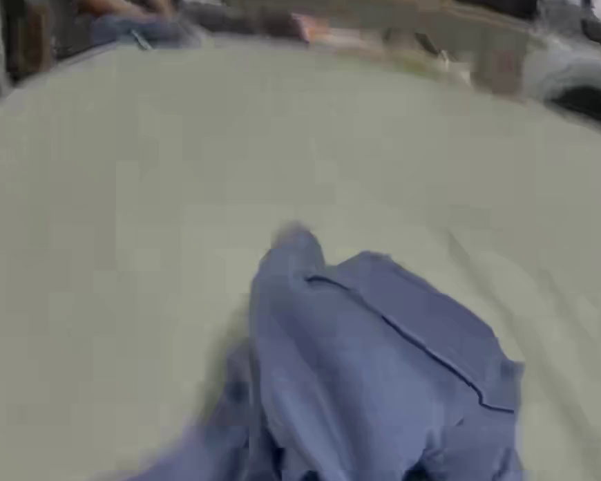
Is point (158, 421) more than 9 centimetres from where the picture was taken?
yes
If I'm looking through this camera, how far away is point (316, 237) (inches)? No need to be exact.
10
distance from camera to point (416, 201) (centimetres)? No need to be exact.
31
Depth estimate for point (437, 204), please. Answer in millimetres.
308
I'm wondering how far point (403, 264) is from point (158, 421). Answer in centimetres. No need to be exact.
17
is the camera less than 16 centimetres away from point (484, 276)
no
